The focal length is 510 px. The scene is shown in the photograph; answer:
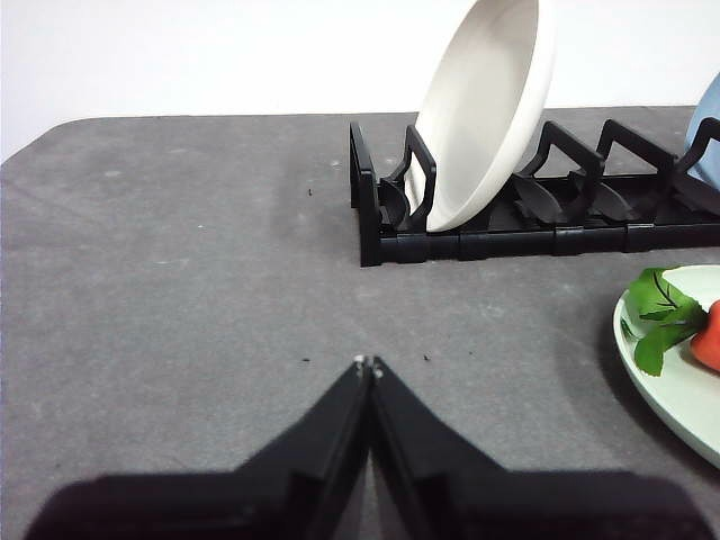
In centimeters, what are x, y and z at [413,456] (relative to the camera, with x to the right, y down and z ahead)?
(0.7, 3.0, 8.3)

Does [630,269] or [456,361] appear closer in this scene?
[456,361]

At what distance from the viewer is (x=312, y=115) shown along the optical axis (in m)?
0.740

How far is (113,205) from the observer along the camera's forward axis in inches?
18.99

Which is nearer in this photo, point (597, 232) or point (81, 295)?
point (81, 295)

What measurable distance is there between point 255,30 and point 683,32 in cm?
60.9

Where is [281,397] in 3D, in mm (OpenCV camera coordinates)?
(-48, 71, 285)

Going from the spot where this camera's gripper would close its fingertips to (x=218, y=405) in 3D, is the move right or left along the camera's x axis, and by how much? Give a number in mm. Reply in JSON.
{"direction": "left", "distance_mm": 82}

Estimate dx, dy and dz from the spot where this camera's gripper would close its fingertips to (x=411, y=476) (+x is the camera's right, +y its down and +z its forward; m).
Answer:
(0.006, 0.004, -0.056)

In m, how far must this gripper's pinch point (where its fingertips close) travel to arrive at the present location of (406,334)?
0.201

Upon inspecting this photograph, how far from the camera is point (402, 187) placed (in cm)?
47.0

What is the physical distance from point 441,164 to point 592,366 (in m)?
0.225

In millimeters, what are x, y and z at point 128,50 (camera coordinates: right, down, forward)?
(-315, -290, 674)

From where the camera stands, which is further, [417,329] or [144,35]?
[144,35]

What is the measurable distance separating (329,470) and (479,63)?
43.9cm

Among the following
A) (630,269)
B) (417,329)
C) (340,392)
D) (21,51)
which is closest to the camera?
(340,392)

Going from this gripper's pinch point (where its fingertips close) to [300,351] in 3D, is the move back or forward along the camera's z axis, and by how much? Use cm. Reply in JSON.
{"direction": "forward", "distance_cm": 18.4}

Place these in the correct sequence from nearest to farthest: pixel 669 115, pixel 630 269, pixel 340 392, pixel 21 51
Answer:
1. pixel 340 392
2. pixel 630 269
3. pixel 21 51
4. pixel 669 115

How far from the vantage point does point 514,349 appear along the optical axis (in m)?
0.320

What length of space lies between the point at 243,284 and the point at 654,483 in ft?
1.125

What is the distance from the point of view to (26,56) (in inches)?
26.10

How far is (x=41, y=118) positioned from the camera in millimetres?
705

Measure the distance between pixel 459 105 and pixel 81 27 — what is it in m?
0.512

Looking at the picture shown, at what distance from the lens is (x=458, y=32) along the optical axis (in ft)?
1.512

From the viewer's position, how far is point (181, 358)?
310mm

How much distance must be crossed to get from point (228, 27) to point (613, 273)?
22.25 inches

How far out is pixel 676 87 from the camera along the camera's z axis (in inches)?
31.17
